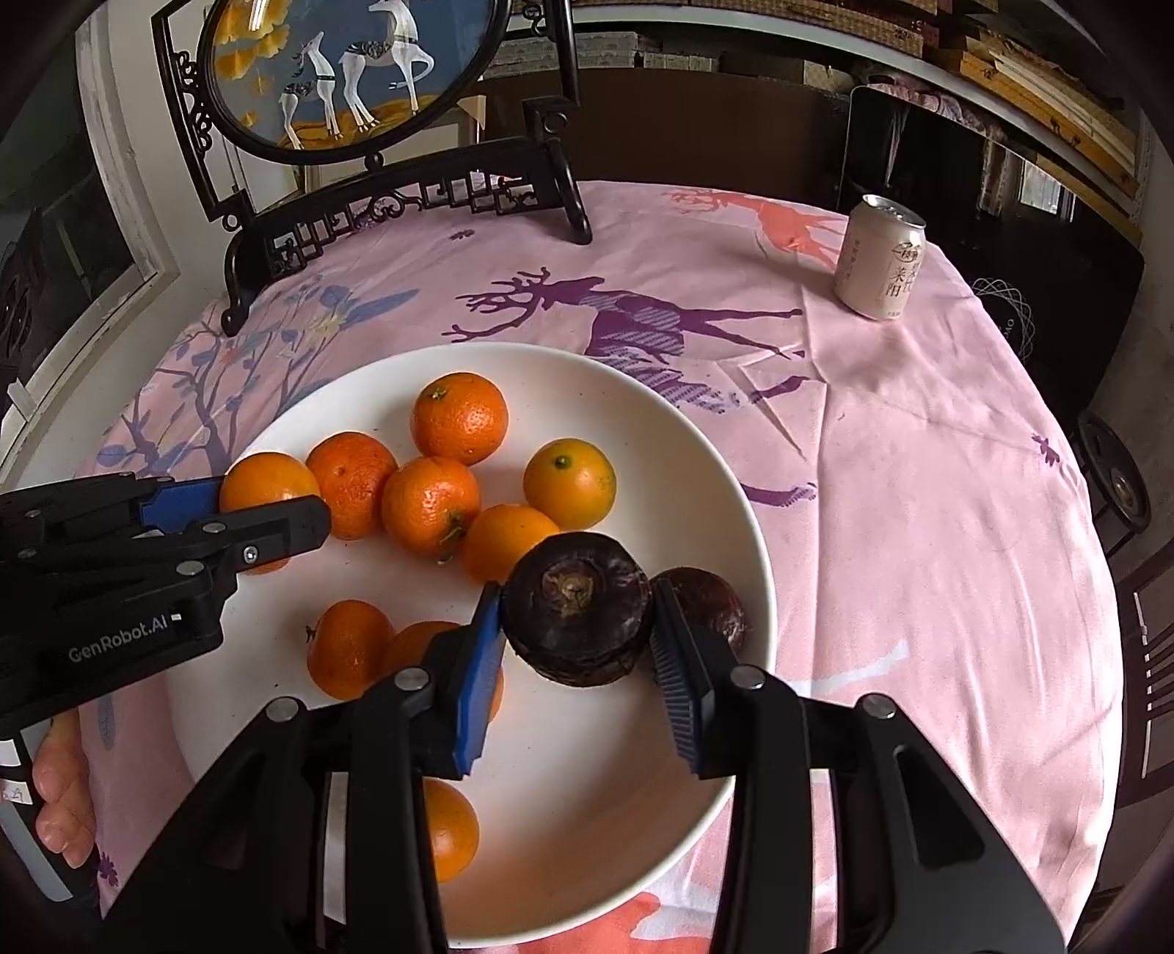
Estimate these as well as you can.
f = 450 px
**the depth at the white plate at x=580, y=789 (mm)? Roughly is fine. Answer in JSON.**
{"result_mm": 126}

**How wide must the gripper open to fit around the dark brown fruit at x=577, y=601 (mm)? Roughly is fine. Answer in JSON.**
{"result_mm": 37}

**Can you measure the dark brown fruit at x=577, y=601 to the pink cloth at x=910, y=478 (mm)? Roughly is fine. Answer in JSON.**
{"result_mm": 194}

